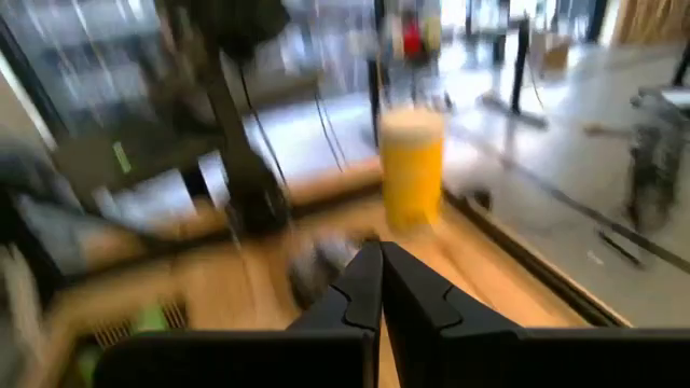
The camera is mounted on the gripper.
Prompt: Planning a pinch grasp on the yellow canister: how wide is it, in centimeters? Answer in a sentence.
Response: Measured across, the yellow canister comes to 9.6 centimeters.

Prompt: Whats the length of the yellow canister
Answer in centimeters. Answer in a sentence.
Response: The length of the yellow canister is about 20.4 centimeters.

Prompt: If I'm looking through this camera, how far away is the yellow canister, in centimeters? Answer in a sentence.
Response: As far as I can tell, the yellow canister is 53.7 centimeters from the camera.

